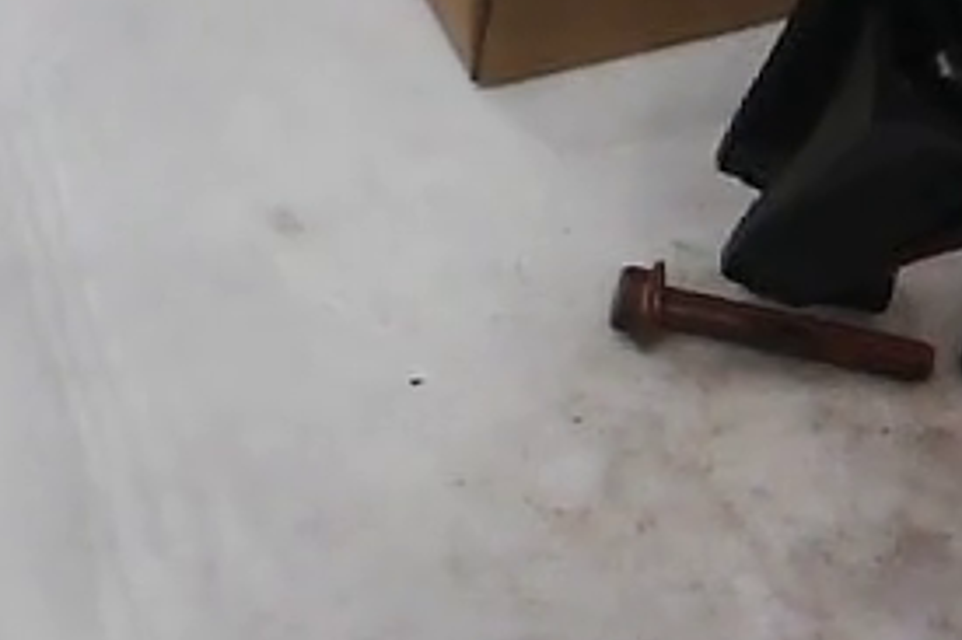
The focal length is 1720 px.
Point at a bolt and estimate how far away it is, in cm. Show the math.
Position in the image: (645, 313)
Endpoints: (618, 294), (910, 380)
Size in the image = √((910 - 618)² + (380 - 294)²) = 304 px
Real size ≈ 6.9 cm
Distance from the camera = focal length × real size / size in the image = 1720 × 6.9 / 304 = 39.0 cm
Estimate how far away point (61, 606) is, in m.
0.335
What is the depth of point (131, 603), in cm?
33.6
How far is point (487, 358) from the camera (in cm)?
38.3
